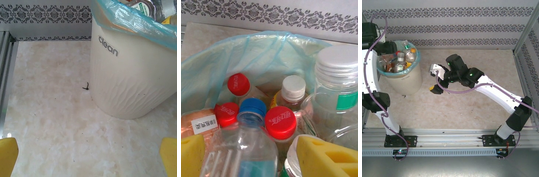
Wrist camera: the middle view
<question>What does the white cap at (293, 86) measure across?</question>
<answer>2.9 cm</answer>
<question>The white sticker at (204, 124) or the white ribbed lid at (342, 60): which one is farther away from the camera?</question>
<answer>the white sticker</answer>
